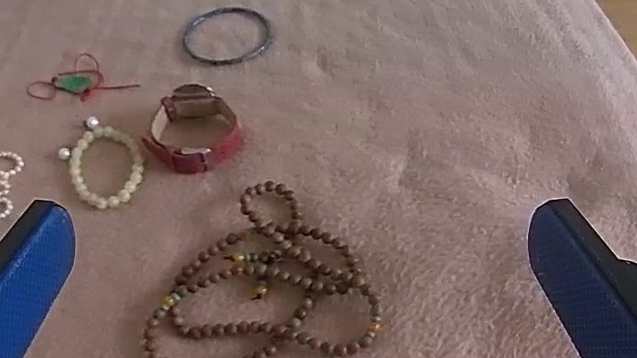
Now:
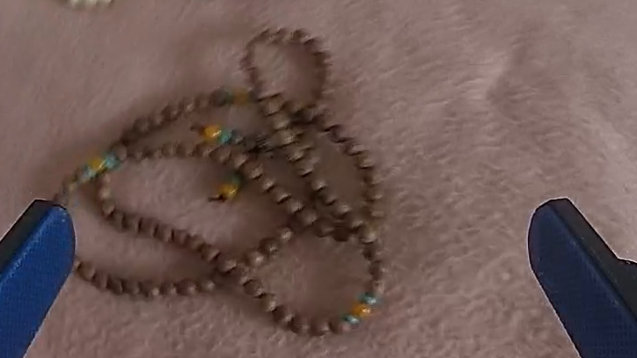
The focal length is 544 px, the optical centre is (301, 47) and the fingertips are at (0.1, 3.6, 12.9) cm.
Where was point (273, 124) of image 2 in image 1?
[275, 239]
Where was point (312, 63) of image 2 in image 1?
[284, 199]
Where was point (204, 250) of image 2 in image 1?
[262, 328]
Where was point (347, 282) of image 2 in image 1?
[359, 315]
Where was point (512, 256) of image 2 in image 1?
[453, 264]
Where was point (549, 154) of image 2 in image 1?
[452, 201]
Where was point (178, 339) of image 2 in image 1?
out of view
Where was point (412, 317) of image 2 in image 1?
[407, 321]
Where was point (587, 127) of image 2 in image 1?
[471, 178]
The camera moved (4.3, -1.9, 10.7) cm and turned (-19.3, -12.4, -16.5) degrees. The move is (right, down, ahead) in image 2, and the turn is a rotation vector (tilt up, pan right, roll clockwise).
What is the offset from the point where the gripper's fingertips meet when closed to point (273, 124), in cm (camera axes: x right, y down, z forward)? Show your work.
In image 1: (275, 239)
Lens distortion: too large to triangulate
Depth ~ 19.2 cm
Right of the camera = (x - centre x) * depth / focal length = (273 - 301) * 19.2 / 544 = -1.0 cm
Down from the camera = (y - centre y) * depth / focal length = (124 - 47) * 19.2 / 544 = 2.7 cm
Offset = (right, down, depth) - fingertips = (-1.0, 2.7, 19.2) - (0.1, 3.6, 12.9) = (-1.1, -0.9, 6.3) cm
If I closed now, would that point be between the fingertips? no
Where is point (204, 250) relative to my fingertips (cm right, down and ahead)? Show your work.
In image 1: (262, 328)
Lens distortion: too large to triangulate
Depth ~ 17.1 cm
Right of the camera ~ -3.3 cm
Down from the camera ~ 6.8 cm
Offset = (right, down, depth) - fingertips = (-3.3, 6.8, 17.1) - (0.1, 3.6, 12.9) = (-3.4, 3.2, 4.2) cm
If I closed now, would that point be between the fingertips? no
